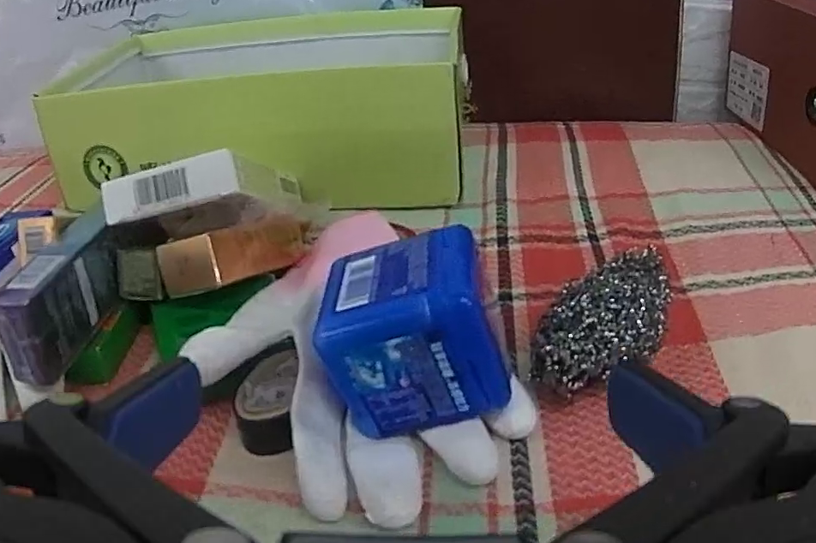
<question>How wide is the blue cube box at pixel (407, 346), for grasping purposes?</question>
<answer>I'd say 2.2 inches.</answer>
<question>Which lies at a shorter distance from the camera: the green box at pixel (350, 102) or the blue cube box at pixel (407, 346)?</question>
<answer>The blue cube box is closer.</answer>
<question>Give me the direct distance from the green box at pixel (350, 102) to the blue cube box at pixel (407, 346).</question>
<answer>I get 7.2 inches.</answer>
